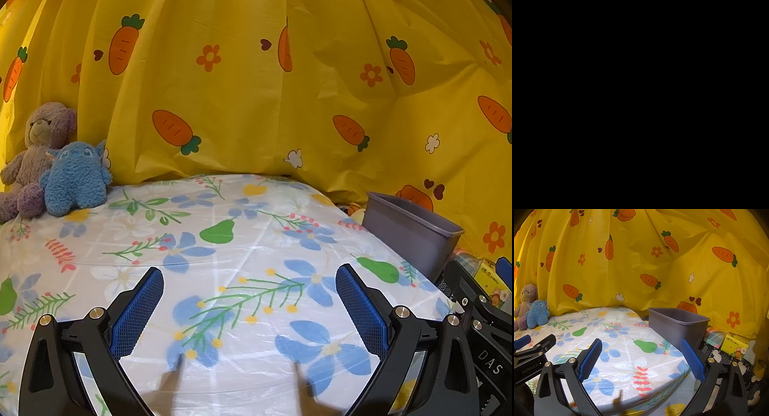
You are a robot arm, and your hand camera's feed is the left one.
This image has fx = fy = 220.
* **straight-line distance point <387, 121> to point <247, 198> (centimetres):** 58.5
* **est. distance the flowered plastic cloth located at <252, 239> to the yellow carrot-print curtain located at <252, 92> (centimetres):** 35.8
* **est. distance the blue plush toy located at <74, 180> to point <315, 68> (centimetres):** 73.5
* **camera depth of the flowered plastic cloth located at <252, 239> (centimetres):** 36.4
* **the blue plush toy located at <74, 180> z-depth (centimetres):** 34.7
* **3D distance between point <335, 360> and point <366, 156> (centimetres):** 70.5
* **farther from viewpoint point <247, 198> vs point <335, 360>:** point <247, 198>
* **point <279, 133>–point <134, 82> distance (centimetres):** 38.2
